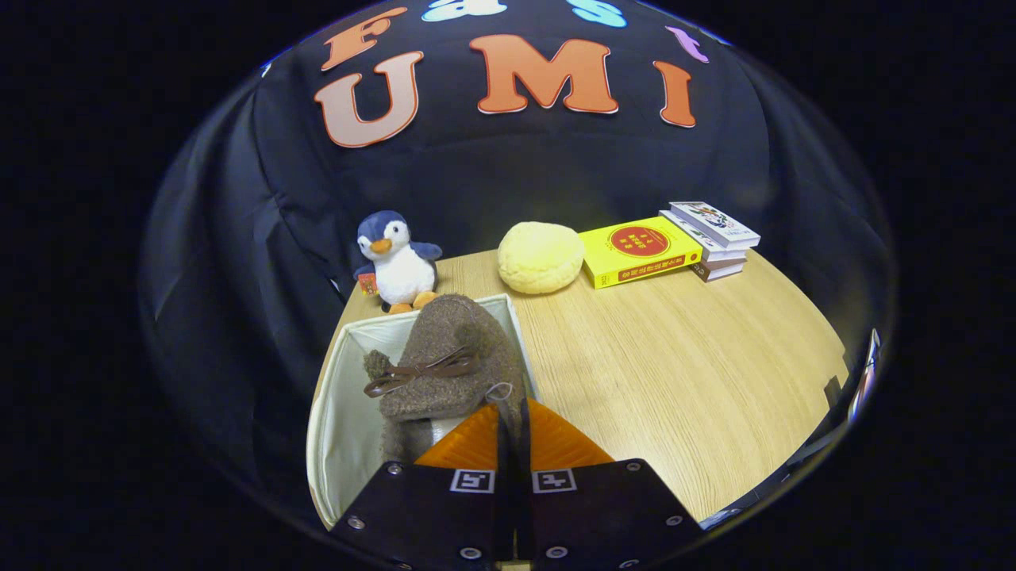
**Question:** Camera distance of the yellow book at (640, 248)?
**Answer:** 50.7 cm.

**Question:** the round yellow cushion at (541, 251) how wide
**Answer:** About 15.7 cm.

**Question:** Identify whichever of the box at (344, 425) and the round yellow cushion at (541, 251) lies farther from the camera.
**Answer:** The round yellow cushion, I'd say.

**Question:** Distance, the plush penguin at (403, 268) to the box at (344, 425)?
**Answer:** 34.6 cm or so.

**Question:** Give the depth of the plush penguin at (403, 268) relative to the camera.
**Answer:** 45.4 cm, roughly.

